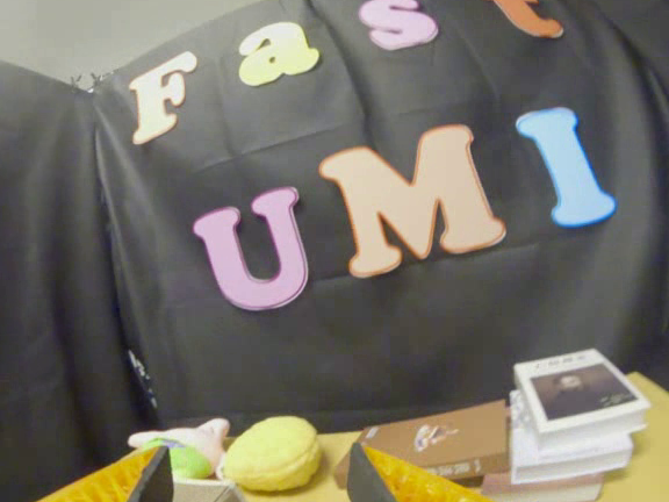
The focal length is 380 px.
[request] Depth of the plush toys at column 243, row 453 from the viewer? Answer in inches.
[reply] 19.9in
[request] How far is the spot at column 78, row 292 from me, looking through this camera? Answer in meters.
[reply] 0.859m
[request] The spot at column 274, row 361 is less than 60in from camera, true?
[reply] yes
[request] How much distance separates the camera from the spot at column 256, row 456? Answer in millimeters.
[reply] 497mm
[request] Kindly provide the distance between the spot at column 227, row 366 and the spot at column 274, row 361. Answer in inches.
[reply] 5.8in
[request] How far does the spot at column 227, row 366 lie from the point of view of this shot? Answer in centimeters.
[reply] 94.9cm
